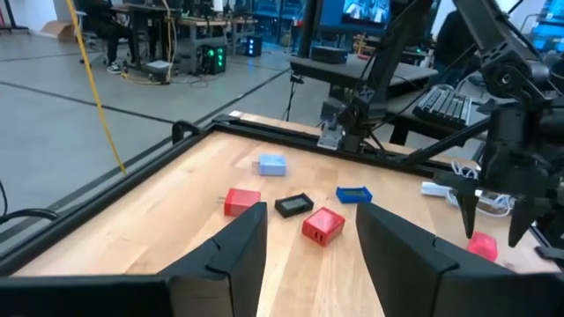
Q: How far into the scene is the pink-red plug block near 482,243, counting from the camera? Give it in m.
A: 0.441
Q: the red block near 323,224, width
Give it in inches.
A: 2.0
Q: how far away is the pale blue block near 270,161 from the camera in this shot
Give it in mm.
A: 611
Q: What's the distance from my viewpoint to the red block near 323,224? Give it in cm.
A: 44.6
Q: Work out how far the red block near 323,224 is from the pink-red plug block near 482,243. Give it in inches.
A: 9.8
